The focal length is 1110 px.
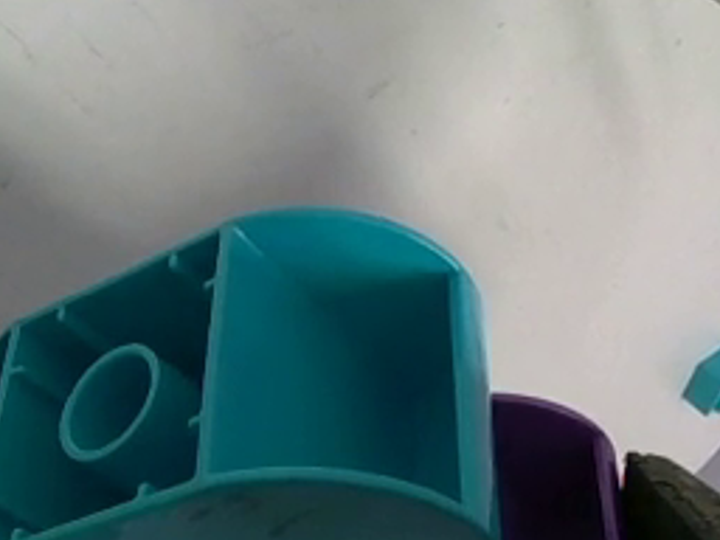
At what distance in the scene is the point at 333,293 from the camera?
0.114 meters

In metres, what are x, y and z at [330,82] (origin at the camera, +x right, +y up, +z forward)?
(-0.007, 0.044, 0.264)

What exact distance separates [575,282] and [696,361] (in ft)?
0.737

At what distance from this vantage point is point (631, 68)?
35.9cm

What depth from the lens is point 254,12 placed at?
234 mm

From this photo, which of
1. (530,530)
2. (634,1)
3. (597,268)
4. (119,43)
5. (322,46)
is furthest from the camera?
(597,268)

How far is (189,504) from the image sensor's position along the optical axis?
8.9cm

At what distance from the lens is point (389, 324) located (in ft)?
0.378

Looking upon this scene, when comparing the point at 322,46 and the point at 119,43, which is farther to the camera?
the point at 322,46

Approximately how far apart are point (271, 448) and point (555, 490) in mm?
47

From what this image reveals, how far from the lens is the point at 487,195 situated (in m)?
0.348

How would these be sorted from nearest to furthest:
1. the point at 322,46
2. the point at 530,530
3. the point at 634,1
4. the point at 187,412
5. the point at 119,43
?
the point at 187,412 → the point at 530,530 → the point at 119,43 → the point at 322,46 → the point at 634,1

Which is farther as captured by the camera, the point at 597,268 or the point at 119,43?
the point at 597,268

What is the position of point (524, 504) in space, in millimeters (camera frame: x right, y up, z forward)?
(19, -27, 126)

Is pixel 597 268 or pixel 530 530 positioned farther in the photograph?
pixel 597 268

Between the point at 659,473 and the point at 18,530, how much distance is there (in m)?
0.075

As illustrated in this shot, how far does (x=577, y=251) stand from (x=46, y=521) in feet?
1.102

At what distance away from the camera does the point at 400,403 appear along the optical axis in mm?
112

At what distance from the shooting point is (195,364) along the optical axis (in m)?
0.119

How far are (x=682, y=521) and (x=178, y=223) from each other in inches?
6.51

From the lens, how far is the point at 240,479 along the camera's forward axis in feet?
0.285

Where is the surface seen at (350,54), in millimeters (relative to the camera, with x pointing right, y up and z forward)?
(-2, 50, 262)

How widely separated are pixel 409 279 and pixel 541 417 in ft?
0.104
